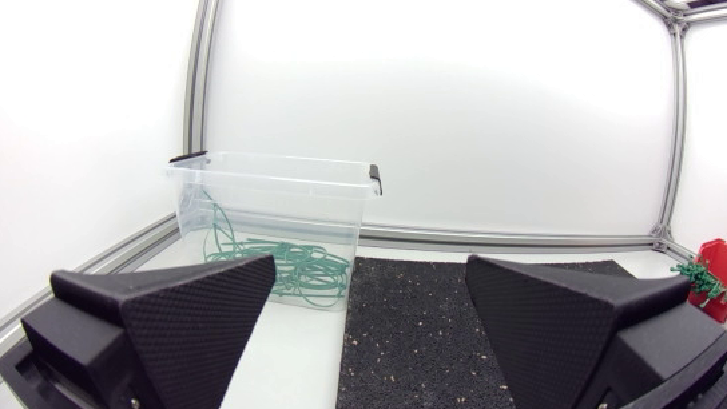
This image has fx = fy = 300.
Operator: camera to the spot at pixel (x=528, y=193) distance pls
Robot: Approximately 626 mm
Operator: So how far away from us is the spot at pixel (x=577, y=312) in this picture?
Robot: Approximately 46 mm
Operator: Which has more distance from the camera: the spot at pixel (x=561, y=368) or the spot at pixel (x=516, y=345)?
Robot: The spot at pixel (x=516, y=345)
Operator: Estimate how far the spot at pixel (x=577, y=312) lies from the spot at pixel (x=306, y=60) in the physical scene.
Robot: Approximately 623 mm
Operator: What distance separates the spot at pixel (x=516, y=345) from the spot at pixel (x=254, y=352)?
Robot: Approximately 297 mm
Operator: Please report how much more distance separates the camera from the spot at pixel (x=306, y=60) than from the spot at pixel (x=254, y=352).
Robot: Approximately 274 mm
